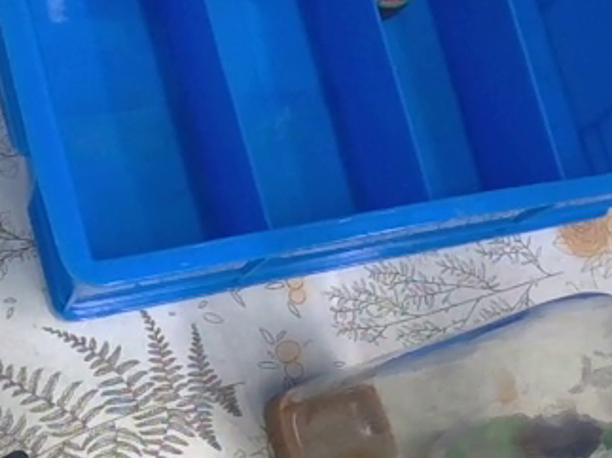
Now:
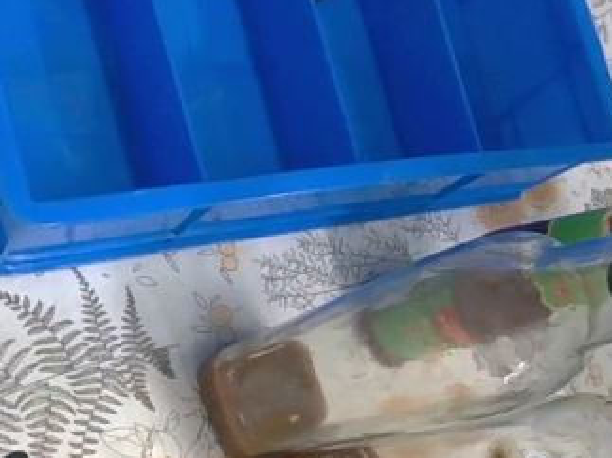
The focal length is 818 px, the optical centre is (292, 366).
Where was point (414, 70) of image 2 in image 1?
[490, 88]
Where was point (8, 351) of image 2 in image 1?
[75, 393]
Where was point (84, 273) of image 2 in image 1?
[150, 313]
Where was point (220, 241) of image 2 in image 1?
[288, 276]
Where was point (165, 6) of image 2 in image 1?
[232, 34]
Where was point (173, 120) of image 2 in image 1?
[236, 158]
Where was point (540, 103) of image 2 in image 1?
out of view
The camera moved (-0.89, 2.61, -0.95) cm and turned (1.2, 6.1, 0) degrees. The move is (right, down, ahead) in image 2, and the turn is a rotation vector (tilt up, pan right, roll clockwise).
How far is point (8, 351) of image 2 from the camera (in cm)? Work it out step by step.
In image 1: (75, 393)
Lens distortion: small
Corrected for the turn = (75, 393) rotated by (-1.2, -6.1, 0) degrees = (-22, 411)
Shift in y = 411 - 351 = 60 px
Pixels from centre = 411 - 366 = 45 px
Depth = (focal length × move down - pixels from centre × move ahead) / shift = (818 × 2.61 - 45 × (-0.95)) / 60 = (2134.98 - (-42.75)) / 60 = 2177.73 / 60 = 36.3 cm
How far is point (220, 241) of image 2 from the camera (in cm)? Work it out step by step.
In image 1: (288, 276)
Lens distortion: small
Corrected for the turn = (288, 276) rotated by (-1.2, -6.1, 0) degrees = (201, 293)
Shift in y = 293 - 241 = 52 px
Pixels from centre = 293 - 366 = -73 px
Depth = (focal length × move down - pixels from centre × move ahead) / shift = (818 × 2.61 - (-73) × (-0.95)) / 52 = (2134.98 - 69.35) / 52 = 2065.63 / 52 = 39.7 cm
